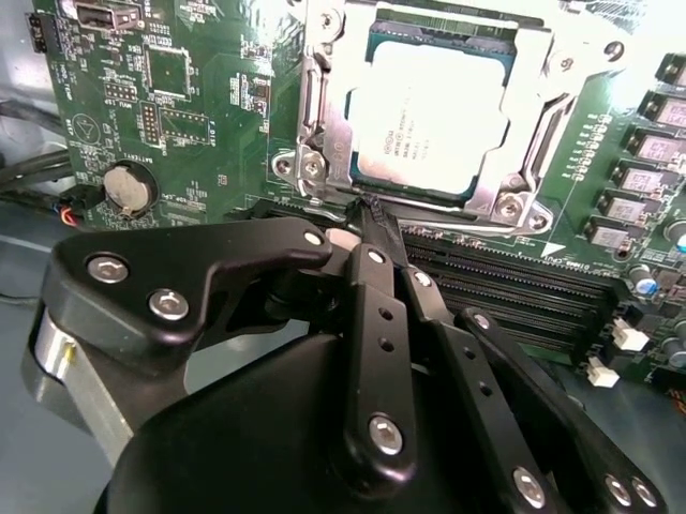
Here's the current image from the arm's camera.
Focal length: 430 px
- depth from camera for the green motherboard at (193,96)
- 0.155 meters
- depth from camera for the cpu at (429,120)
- 0.133 meters
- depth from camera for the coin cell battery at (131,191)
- 0.177 meters
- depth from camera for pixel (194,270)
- 0.083 meters
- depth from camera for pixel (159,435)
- 0.058 meters
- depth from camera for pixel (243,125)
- 0.157 meters
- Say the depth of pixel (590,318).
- 0.162 meters
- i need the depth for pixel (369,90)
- 0.133 meters
